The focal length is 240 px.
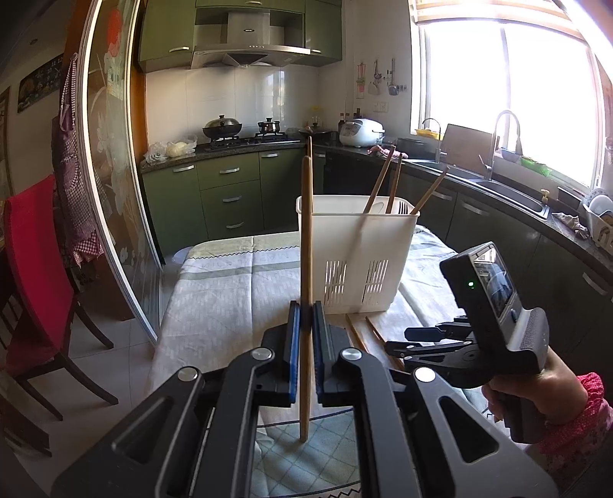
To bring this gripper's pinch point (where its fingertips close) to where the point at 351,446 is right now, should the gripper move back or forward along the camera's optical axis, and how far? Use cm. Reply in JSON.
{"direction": "forward", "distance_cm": 3.9}

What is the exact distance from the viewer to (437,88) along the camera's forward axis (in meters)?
1.230

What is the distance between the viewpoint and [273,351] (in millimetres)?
85

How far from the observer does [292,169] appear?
5.982 ft

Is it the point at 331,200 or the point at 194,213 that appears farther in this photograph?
the point at 194,213

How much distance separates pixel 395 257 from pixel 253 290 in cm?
22.9

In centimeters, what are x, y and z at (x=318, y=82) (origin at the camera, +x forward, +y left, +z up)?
(203.5, -14.6, 178.9)

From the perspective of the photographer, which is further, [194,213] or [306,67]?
[306,67]

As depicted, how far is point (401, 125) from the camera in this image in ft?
5.002

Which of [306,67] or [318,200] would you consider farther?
[306,67]

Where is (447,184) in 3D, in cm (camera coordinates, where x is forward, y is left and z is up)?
(84.2, -60.9, 28.5)

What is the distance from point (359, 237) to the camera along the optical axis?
0.263 meters

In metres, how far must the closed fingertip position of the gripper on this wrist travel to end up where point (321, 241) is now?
0.144

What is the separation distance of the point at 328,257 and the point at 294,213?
1800 millimetres

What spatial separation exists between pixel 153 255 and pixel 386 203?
1661 mm

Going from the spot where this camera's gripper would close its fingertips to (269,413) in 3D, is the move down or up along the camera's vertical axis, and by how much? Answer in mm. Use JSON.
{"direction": "down", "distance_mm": 137}

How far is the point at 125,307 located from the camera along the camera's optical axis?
3.649ft

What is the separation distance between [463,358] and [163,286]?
5.621ft

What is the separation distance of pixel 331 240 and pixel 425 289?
227mm

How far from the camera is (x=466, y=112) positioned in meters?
1.110

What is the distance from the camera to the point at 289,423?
195 mm

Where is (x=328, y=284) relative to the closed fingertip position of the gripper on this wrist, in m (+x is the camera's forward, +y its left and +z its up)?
(0.171, -0.032, -0.009)

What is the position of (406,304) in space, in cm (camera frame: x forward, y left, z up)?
(34.7, -16.4, -8.6)

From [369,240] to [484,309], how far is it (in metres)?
0.156

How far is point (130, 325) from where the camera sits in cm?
111.4

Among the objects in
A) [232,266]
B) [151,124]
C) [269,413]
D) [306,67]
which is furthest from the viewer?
[306,67]

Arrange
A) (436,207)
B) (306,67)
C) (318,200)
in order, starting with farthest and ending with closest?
(306,67) → (436,207) → (318,200)
